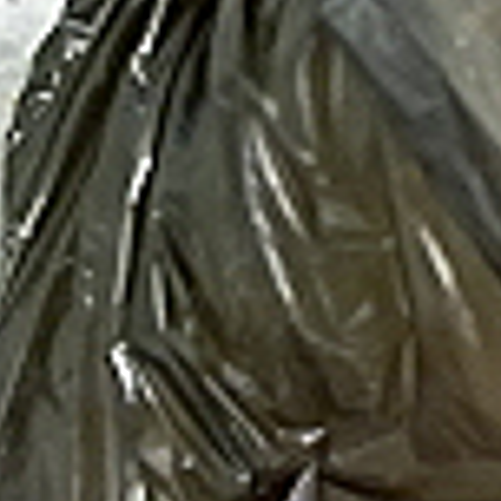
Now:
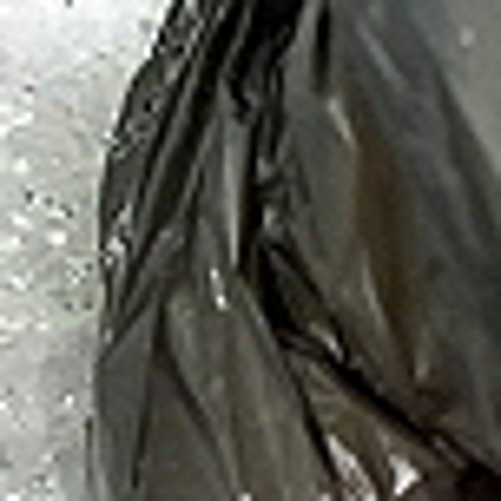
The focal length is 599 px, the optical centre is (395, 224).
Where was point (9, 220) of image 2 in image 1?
out of view
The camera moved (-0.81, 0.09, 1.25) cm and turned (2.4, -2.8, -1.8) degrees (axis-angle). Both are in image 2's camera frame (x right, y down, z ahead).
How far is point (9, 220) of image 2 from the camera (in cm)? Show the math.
Same point in image 1: out of view, so can't triangulate
Depth by eye ≈ 15.1 cm
